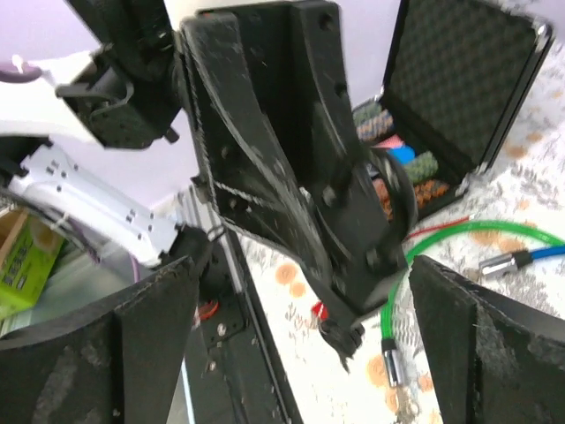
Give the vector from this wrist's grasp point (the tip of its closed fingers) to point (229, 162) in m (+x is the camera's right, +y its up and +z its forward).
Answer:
(-0.034, 0.044, 0.044)

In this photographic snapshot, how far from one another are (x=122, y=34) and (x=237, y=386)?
0.459m

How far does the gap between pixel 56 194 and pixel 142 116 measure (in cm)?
25.8

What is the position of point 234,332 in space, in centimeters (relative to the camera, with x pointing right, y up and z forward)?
(-7.2, -18.3, 58.3)

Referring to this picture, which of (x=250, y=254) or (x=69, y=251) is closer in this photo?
(x=250, y=254)

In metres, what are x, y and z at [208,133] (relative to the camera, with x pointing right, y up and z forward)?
(-0.035, 0.037, 0.184)

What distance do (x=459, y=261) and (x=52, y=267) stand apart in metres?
0.870

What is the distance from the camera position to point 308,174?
20.9 cm

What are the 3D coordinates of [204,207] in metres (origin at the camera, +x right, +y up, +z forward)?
(-0.163, 0.010, 0.816)

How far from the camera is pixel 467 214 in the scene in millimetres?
545

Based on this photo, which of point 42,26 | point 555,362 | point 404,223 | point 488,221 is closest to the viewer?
point 555,362

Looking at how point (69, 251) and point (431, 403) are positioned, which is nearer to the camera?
point (431, 403)

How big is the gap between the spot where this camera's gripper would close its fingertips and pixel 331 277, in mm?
21

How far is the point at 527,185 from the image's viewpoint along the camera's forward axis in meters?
0.533

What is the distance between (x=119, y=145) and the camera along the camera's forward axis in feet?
1.035

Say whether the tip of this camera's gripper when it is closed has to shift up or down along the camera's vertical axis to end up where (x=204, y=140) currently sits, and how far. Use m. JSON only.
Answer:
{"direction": "up", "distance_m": 0.054}

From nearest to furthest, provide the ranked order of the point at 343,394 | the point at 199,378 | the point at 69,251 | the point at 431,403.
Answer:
the point at 431,403 < the point at 343,394 < the point at 199,378 < the point at 69,251

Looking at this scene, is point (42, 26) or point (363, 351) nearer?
point (363, 351)

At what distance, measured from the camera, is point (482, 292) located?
0.323 feet

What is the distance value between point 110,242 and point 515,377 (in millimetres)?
918

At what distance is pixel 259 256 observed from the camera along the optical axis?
2.194 feet

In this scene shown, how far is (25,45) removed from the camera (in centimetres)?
62.2

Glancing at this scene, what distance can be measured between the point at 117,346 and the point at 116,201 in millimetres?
457

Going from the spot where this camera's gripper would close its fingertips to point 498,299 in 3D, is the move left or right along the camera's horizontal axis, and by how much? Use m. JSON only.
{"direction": "right", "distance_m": 0.047}

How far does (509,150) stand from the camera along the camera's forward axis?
582 mm

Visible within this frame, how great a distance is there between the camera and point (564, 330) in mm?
72

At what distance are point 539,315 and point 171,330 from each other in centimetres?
10.2
